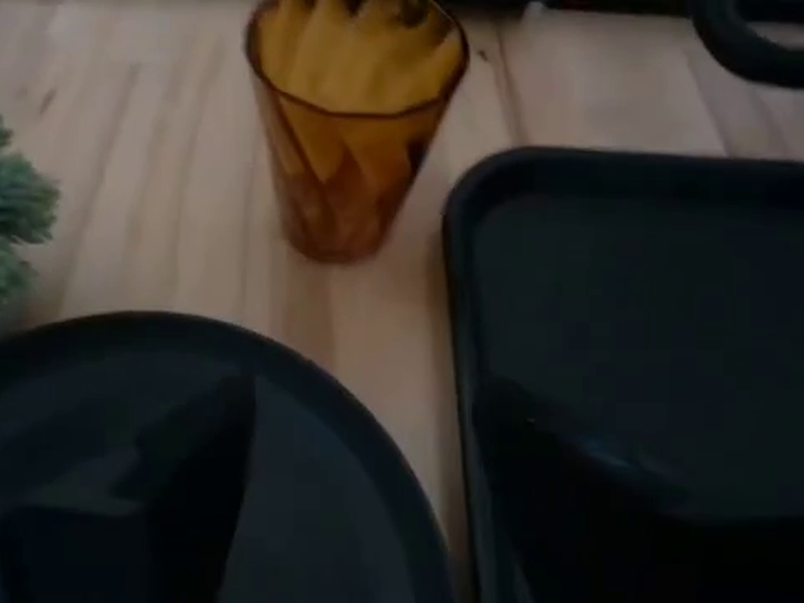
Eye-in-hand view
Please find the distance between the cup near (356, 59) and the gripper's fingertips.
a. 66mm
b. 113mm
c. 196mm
c
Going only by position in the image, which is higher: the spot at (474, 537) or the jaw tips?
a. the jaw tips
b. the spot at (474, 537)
a
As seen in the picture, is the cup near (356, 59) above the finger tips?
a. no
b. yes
b
